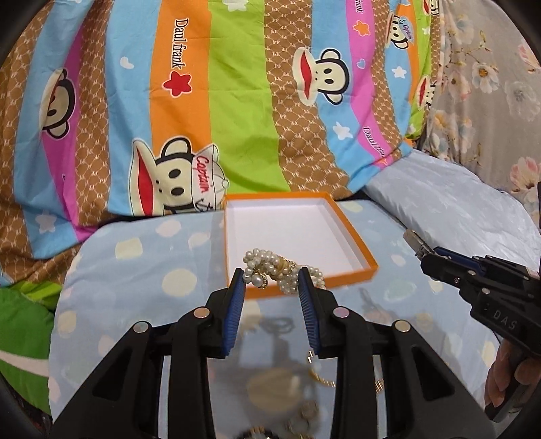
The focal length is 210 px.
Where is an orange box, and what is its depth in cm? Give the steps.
Location: (305, 227)
Endpoints: (225, 241), (362, 239)
Size in the image = √((362 - 225)² + (241 - 239)²) = 137 px
Real size ≈ 21.8 cm
Distance = focal length × real size / size in the image = 210 × 21.8 / 137 = 33.4 cm
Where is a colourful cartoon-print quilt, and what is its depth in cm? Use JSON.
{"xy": [134, 107], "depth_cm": 30.5}
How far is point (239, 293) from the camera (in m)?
0.10
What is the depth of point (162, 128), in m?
0.35
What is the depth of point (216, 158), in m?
0.41
